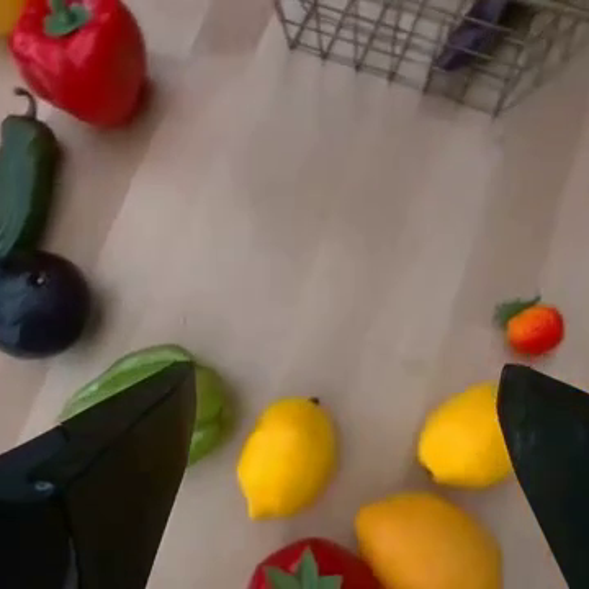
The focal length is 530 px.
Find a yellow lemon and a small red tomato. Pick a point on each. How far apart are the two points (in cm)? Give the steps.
Yellow lemon: pixel (287, 463), depth: about 28.0 cm
Small red tomato: pixel (311, 563), depth: about 25.6 cm
Difference in the image plane: about 4.3 cm
Depth difference = 28.0 - 25.6 = 2.4 cm
Total distance = sqrt(difference in the image plane^2 + depth difference^2) = sqrt(4.3^2 + 2.4^2) = 4.9 cm
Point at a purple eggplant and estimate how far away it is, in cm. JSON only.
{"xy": [472, 40], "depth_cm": 34.3}
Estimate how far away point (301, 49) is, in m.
0.380
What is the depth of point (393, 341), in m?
0.331
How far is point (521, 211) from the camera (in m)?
0.343
